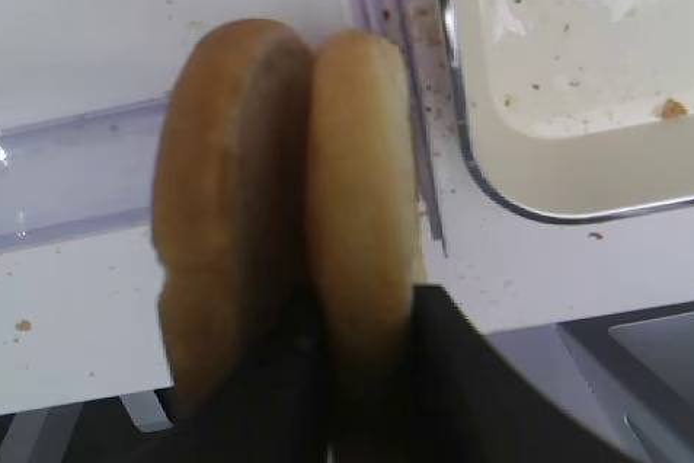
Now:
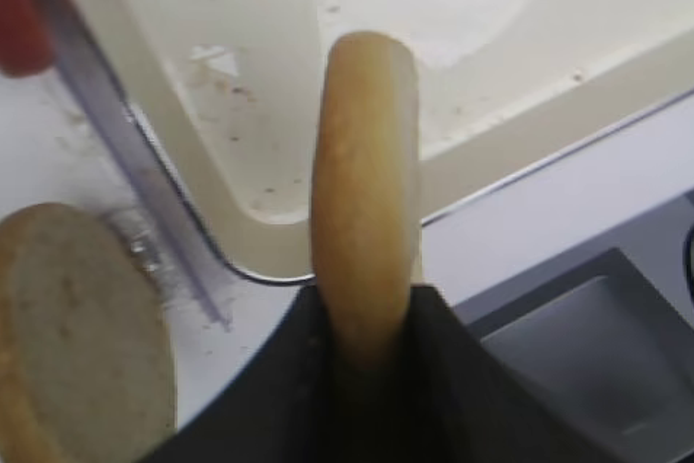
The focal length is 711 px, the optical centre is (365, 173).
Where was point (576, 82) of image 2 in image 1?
out of view
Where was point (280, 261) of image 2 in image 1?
[526, 183]
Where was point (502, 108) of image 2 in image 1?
out of view
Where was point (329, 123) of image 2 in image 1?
moved
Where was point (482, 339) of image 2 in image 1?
[608, 326]
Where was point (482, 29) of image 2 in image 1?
out of view
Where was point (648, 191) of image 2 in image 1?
out of view
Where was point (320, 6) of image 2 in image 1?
out of view
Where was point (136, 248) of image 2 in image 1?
hidden
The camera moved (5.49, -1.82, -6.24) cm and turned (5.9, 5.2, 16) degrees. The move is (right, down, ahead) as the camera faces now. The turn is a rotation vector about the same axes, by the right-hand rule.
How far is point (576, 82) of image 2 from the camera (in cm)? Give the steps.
In image 1: out of view, so can't triangulate
Estimated depth: about 26.0 cm
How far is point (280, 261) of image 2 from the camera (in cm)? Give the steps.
In image 1: (526, 183)
Lens distortion: small
Corrected for the turn = (526, 183) rotated by (-5.9, -5.2, -16) degrees = (467, 219)
Parallax in x = 467 - 280 = 187 px
Pixels from centre = 467 - 365 = 102 px
Depth = (focal length * move right - pixels from centre * move ahead) / parallax = (711 * 5.49 - 102 * (-6.24)) / 187 = (3903.39 - (-636.48)) / 187 = 4539.87 / 187 = 24.3 cm
